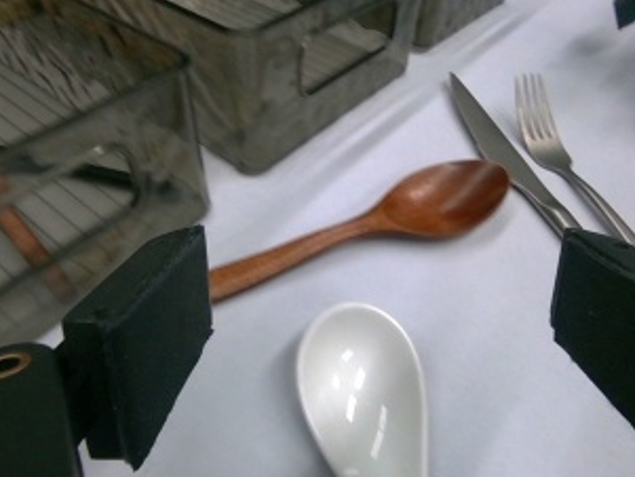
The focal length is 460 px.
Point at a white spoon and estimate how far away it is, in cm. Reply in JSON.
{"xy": [361, 389], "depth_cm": 15.4}
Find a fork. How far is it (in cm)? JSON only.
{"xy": [545, 144], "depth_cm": 26.8}
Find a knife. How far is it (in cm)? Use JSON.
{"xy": [492, 144], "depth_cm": 26.0}
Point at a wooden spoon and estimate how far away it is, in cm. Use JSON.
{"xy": [446, 197], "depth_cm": 21.7}
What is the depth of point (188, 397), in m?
0.160
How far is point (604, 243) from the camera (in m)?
0.086
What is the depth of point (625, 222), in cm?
22.8
